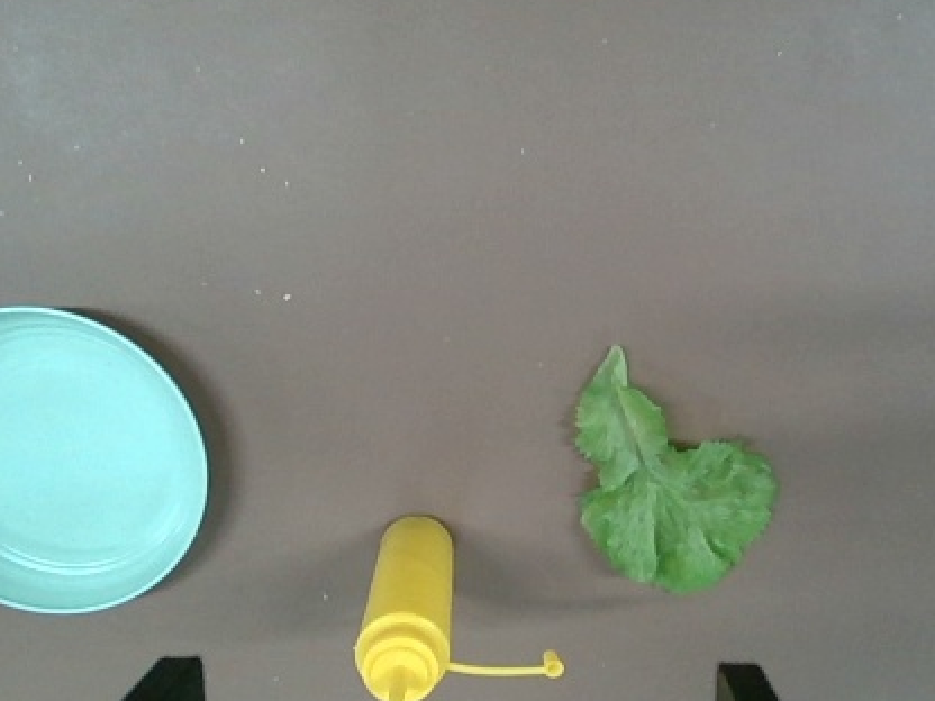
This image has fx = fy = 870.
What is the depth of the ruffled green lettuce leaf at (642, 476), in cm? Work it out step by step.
Actual span ~ 14.1 cm
Opposite edges: (576, 426), (742, 553)
Span in the image = sqrt((742 - 576)**2 + (553 - 426)**2) = 209 px
Distance = focal length * actual span / span in the image = 870 * 14.1 / 209 = 58.7 cm
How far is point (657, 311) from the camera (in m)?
0.541
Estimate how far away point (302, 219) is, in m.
0.523
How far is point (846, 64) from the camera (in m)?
0.510
